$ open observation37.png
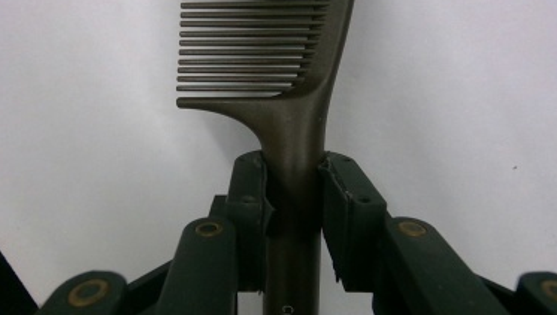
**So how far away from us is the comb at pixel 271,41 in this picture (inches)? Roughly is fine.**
3

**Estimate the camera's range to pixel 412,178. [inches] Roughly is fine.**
5

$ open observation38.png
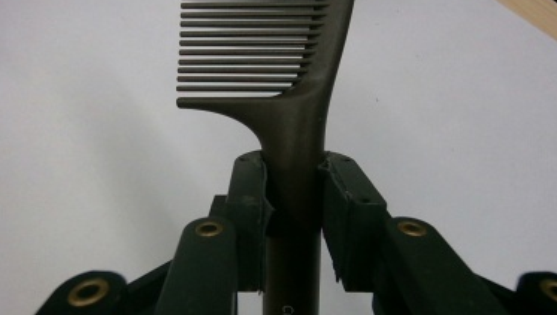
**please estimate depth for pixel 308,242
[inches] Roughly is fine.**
3

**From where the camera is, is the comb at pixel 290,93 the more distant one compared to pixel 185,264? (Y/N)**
Y.

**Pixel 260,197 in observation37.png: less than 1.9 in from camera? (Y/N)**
N.

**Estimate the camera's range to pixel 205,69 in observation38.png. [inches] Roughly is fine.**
3

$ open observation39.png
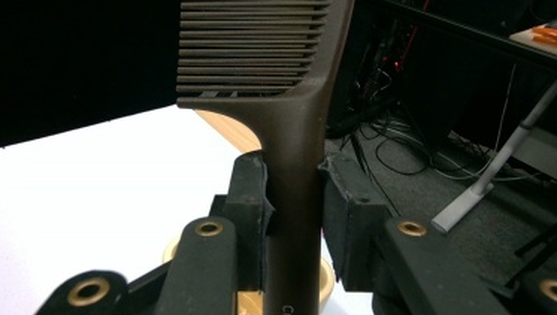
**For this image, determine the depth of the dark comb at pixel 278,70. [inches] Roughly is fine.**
3

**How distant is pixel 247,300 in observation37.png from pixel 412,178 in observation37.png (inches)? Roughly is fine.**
3

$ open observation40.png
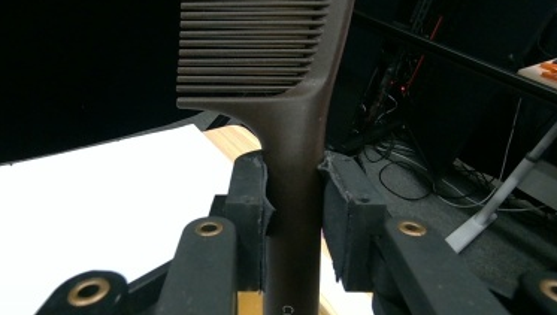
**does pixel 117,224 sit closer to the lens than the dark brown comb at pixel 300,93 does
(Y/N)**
N.

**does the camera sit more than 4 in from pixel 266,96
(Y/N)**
N.

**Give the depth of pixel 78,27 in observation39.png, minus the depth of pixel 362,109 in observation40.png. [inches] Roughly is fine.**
-40

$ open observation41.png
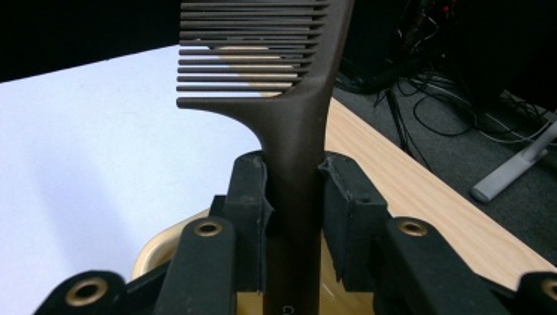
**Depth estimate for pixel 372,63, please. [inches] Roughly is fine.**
58

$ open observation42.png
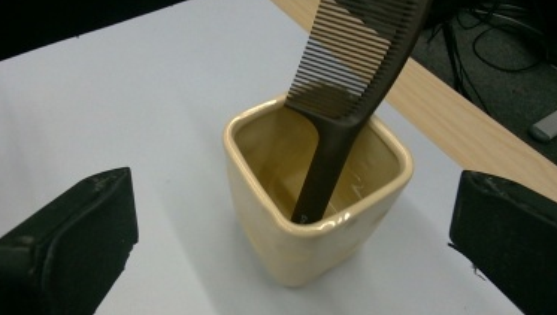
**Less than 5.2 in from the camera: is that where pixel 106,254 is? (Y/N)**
Y.

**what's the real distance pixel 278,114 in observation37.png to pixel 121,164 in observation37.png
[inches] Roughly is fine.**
3

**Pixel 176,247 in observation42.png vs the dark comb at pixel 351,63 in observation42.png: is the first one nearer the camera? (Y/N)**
N.

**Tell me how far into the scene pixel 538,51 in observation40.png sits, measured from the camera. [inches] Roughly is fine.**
49

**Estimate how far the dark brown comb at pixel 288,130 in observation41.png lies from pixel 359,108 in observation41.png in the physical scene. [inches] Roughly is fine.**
56

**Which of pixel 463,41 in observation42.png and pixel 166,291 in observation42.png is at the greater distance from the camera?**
pixel 463,41 in observation42.png

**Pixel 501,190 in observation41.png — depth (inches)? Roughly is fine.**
46

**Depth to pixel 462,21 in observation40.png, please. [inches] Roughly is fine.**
57

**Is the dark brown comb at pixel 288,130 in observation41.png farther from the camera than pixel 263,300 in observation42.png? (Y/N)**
N.

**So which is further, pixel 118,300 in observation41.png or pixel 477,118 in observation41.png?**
pixel 477,118 in observation41.png

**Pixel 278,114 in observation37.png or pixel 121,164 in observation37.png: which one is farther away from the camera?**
pixel 121,164 in observation37.png

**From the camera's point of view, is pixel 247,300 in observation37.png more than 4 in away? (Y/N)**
Y.

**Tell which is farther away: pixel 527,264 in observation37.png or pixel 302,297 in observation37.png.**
pixel 527,264 in observation37.png

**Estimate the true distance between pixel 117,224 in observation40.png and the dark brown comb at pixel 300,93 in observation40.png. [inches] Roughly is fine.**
13

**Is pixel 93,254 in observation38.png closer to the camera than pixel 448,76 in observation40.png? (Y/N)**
Y.

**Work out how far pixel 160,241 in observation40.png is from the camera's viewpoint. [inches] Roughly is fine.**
13

